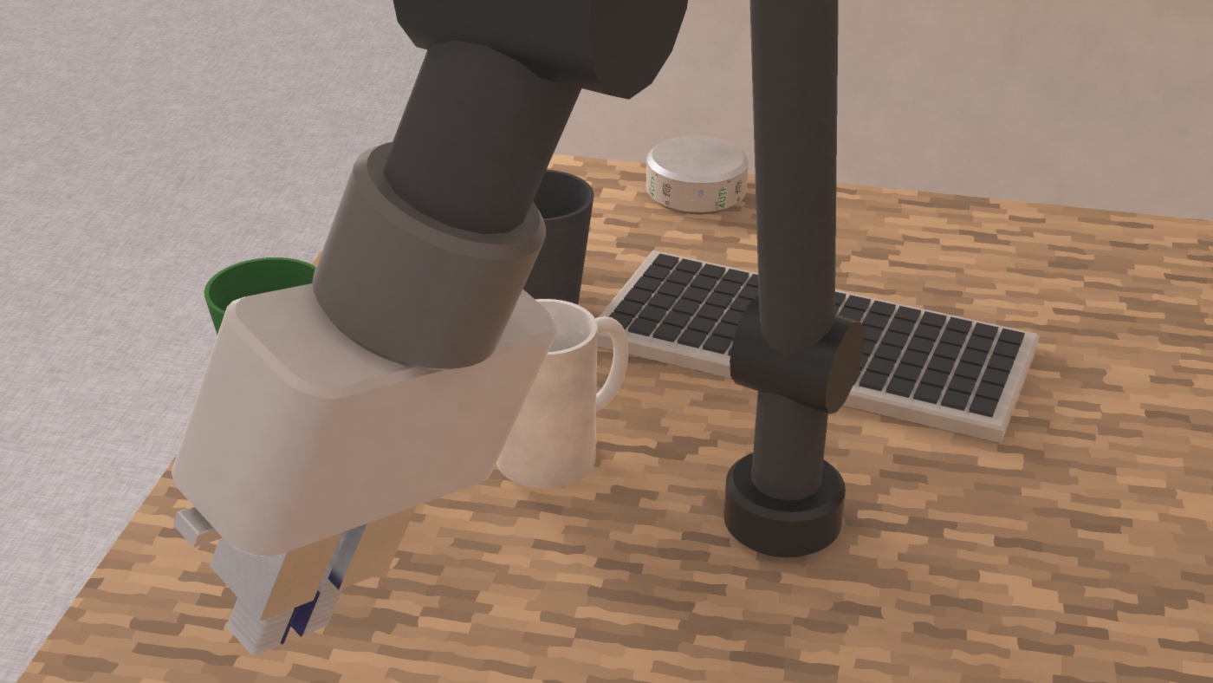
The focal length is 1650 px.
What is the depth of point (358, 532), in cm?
53.3
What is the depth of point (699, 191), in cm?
135.5
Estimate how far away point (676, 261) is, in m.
1.271
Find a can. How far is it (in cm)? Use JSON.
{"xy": [697, 174], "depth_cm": 135.5}
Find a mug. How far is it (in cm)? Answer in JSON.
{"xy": [564, 402], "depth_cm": 102.4}
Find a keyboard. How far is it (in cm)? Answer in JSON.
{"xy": [898, 355], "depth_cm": 116.3}
